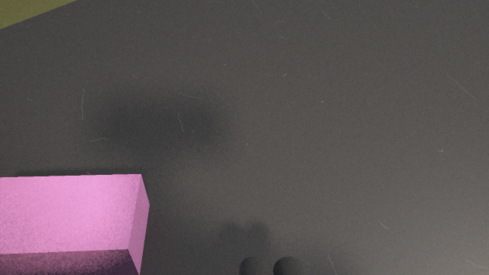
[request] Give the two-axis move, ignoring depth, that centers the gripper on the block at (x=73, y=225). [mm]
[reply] left 83 and up 7
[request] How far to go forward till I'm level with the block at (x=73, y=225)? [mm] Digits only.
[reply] 24
